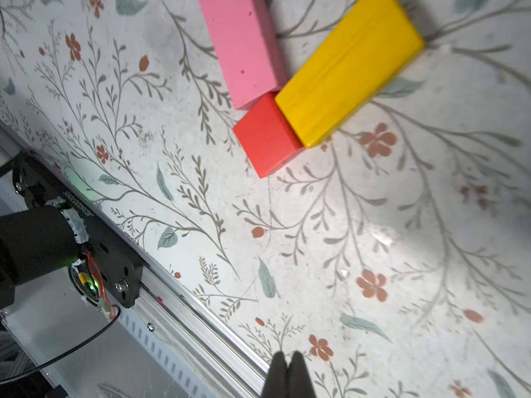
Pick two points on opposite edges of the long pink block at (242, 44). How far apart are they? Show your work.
True size ≈ 3.1 cm
Edge pixels: (216, 53), (275, 33)
Size in the image = √((275 − 216)² + (53 − 33)²) = 62 px
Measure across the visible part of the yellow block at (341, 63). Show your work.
True size ≈ 2.9 cm
Edge pixels: (322, 43), (372, 94)
Size in the image = √((372 − 322)² + (94 − 43)²) = 71 px
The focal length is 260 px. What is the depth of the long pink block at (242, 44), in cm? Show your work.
Distance from the camera = focal length × true size / size in the image = 260 × 3.1 / 62 = 13.0 cm
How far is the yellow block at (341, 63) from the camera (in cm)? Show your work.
Distance from the camera = focal length × true size / size in the image = 260 × 2.9 / 71 = 10.6 cm
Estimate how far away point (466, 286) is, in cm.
12.4
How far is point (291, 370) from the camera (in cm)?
8.2
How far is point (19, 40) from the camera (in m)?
0.23
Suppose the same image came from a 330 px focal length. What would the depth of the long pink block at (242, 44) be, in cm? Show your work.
Distance from the camera = focal length × true size / size in the image = 330 × 3.1 / 62 = 16.5 cm
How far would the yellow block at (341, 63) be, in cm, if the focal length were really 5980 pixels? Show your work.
Distance from the camera = focal length × true size / size in the image = 5980 × 2.9 / 71 = 244.3 cm
